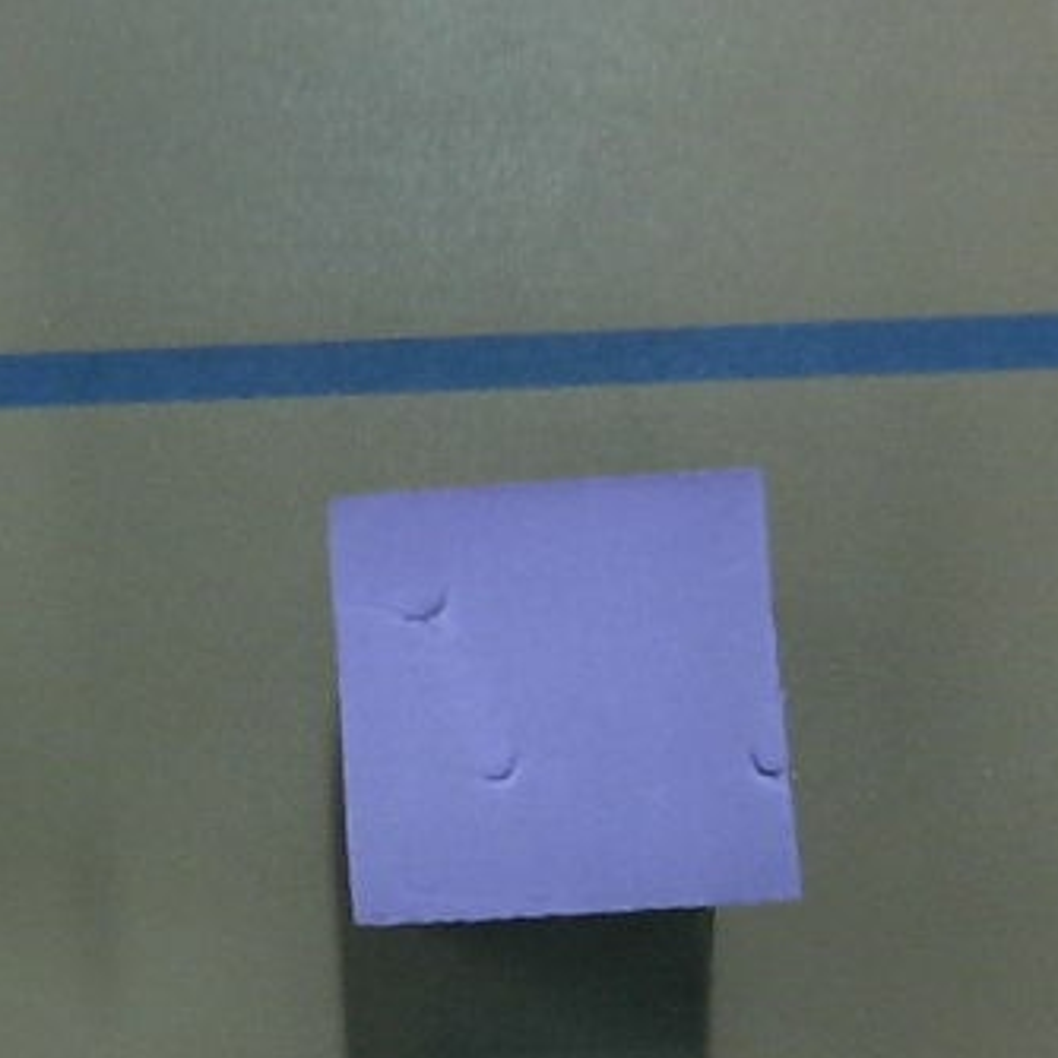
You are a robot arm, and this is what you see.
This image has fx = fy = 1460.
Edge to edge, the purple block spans 0.060 metres.
